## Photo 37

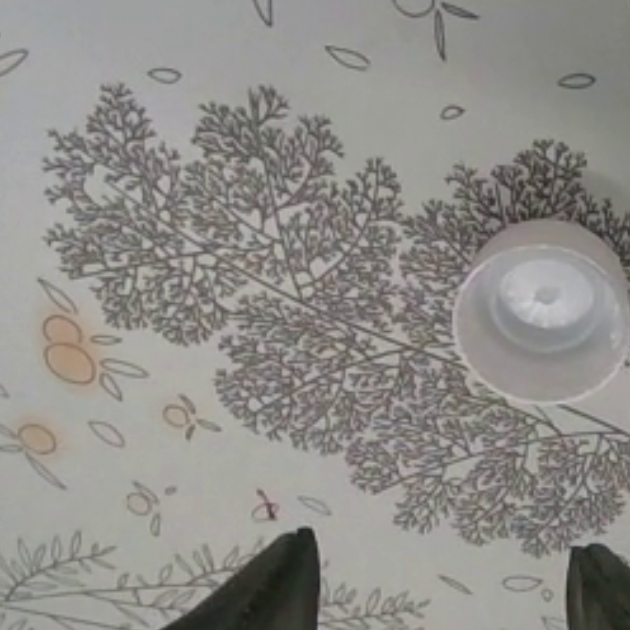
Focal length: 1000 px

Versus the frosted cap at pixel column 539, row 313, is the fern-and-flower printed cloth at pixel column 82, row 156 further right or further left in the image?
Left.

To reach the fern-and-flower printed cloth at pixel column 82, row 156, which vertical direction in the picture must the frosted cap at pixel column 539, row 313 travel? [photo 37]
Up.

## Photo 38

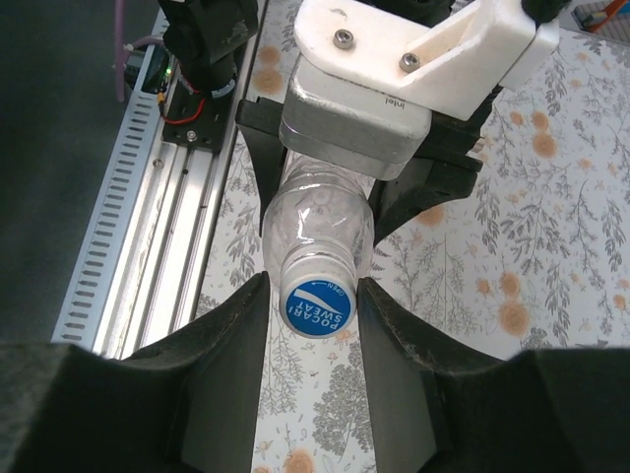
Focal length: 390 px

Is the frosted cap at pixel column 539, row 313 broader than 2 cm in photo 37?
Yep.

